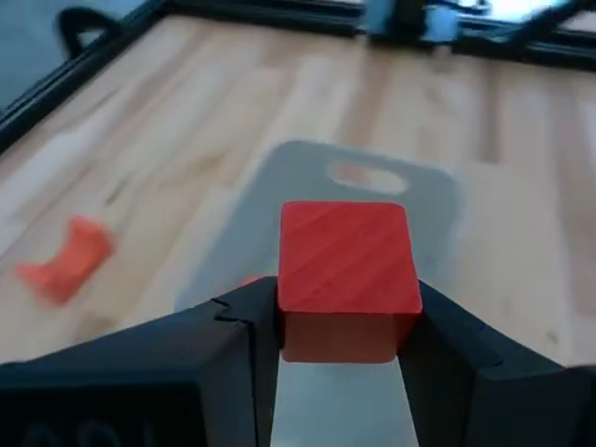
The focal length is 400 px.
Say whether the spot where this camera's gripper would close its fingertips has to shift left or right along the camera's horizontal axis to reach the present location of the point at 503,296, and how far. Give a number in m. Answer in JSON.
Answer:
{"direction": "right", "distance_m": 0.148}

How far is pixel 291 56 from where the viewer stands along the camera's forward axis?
538mm

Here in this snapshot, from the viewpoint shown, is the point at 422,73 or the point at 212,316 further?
the point at 422,73

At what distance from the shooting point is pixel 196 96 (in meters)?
0.481

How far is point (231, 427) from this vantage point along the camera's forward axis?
0.182 feet

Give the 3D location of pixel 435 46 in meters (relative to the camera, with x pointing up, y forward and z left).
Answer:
(0.232, 0.528, -0.180)

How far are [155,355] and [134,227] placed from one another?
32.1cm

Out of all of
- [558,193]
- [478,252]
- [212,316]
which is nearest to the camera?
[212,316]

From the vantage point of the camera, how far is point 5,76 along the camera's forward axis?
82.06 inches

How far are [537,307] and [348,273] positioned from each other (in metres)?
0.275

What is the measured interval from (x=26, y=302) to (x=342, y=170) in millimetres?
261

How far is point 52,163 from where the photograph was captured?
404 millimetres

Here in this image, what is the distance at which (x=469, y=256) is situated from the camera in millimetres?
330

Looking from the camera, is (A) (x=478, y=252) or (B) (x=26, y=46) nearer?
(A) (x=478, y=252)

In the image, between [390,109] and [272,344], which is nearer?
[272,344]

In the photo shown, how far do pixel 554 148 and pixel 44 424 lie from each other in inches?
19.27

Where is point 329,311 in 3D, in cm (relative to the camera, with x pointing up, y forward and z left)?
(-1.8, 8.4, -0.7)

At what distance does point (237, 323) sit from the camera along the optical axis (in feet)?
0.242

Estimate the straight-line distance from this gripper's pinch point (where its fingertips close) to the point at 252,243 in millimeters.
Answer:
182

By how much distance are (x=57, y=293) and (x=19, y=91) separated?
2.209 meters

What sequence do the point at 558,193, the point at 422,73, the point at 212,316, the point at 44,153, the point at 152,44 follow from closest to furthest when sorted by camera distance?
1. the point at 212,316
2. the point at 558,193
3. the point at 44,153
4. the point at 422,73
5. the point at 152,44

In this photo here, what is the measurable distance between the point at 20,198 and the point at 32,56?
238.0 centimetres

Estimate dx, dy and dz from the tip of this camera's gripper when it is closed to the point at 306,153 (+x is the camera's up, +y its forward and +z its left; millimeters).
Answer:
(72, 190, 4)

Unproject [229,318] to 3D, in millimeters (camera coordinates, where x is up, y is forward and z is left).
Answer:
(-18, 77, 13)

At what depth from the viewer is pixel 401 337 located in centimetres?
8.9

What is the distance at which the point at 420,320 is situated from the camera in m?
0.082

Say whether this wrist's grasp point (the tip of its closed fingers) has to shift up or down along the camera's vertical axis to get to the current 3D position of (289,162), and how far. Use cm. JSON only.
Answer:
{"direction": "up", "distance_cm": 6.6}
